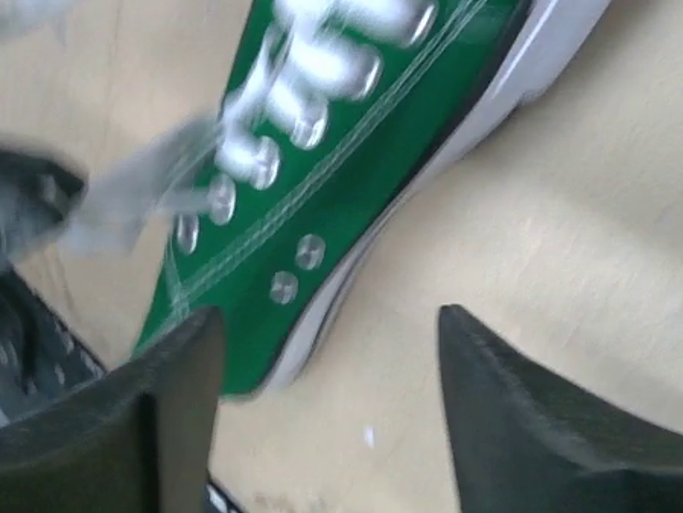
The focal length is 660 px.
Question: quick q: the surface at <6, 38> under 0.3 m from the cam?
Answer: no

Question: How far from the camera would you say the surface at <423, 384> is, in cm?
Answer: 23.1 cm

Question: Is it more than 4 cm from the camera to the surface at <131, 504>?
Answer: yes

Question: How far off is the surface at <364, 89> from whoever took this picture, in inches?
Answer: 6.1 in

